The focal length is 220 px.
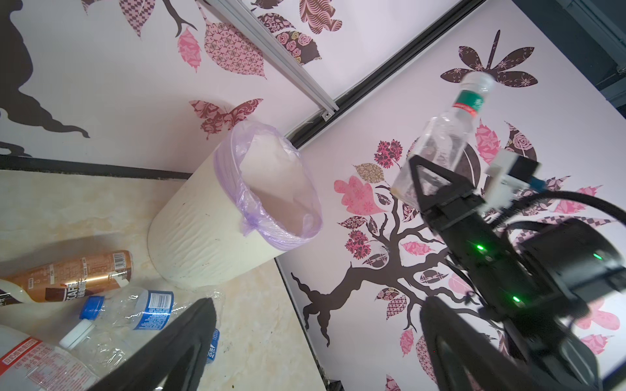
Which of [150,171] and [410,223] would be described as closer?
[150,171]

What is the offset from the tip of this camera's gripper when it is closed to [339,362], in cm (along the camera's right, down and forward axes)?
(7.7, 49.5, 62.6)

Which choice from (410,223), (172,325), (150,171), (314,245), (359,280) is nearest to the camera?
(172,325)

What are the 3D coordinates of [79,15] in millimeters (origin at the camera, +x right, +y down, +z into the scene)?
(-314, -210, 286)

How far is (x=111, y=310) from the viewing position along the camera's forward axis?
1.193 ft

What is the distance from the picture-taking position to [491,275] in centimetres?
25.6

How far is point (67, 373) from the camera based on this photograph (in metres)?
0.268

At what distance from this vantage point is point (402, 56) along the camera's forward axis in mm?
652

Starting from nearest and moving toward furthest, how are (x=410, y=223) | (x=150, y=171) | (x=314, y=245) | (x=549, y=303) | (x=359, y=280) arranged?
(x=549, y=303), (x=150, y=171), (x=410, y=223), (x=359, y=280), (x=314, y=245)

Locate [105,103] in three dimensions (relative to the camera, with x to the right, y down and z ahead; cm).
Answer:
(-38.4, -14.1, 39.6)

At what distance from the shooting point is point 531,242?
0.834 ft

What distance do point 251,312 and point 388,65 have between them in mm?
772

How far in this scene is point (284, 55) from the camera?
43.4 centimetres

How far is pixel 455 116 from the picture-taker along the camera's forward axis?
307mm

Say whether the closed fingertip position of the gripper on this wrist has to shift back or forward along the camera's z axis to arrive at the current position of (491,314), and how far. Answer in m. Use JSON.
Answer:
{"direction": "forward", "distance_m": 0.168}

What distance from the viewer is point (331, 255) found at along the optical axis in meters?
0.743

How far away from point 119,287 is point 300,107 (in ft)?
1.903

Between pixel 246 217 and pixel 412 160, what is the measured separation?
0.259 m

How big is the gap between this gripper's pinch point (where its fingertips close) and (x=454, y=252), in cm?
26.4

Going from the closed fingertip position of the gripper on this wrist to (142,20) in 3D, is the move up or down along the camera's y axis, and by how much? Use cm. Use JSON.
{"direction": "up", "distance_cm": 28.0}

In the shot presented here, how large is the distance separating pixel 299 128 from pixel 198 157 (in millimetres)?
338

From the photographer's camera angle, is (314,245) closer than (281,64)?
No

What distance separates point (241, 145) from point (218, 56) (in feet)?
0.605

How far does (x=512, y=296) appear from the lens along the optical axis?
0.799 ft

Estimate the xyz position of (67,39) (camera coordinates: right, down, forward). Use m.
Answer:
(-0.346, -0.189, 0.302)

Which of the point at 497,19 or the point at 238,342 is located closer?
the point at 238,342

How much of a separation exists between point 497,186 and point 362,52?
1.545 ft
